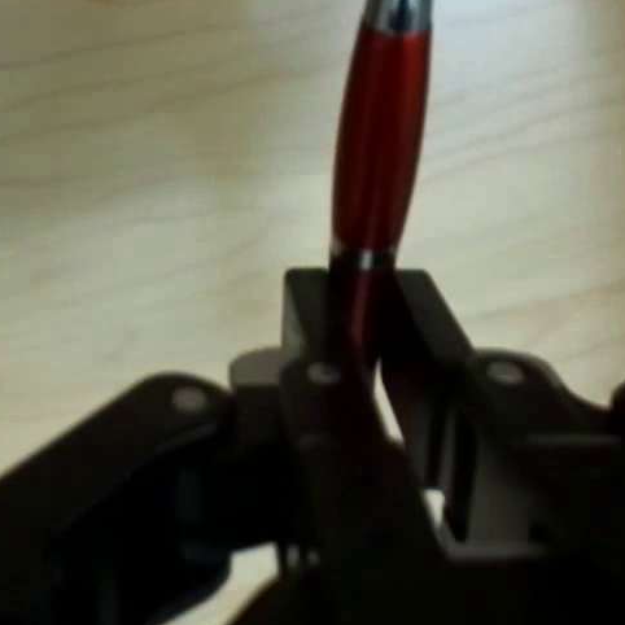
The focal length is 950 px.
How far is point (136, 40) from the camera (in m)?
0.221
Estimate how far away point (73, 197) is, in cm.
23.2
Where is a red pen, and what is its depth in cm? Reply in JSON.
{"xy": [385, 99], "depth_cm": 14.5}
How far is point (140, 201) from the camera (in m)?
0.235
